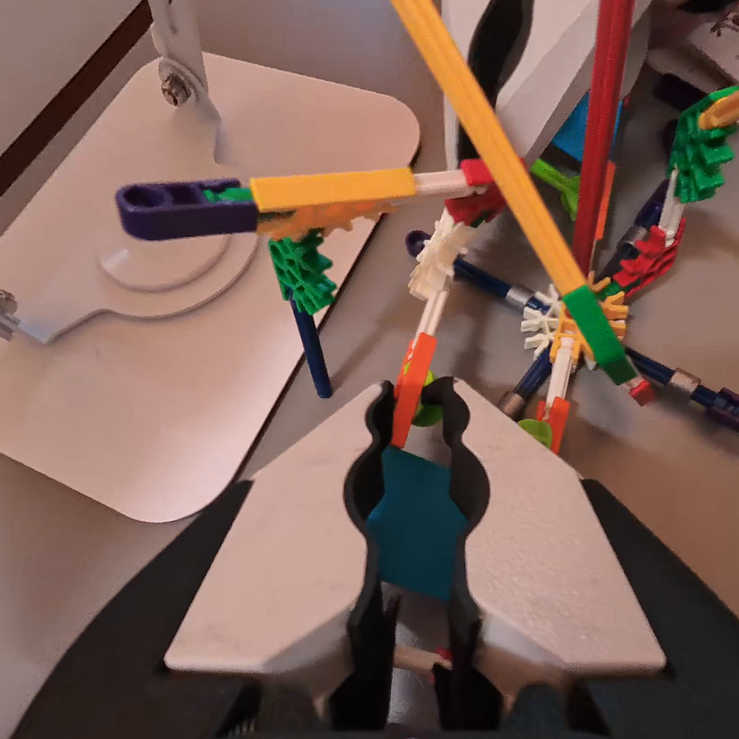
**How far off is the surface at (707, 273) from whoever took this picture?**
approx. 7.5 in

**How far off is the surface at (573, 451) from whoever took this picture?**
approx. 6.6 in

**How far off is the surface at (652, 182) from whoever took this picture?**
approx. 8.5 in

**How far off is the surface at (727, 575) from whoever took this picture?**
approx. 5.5 in

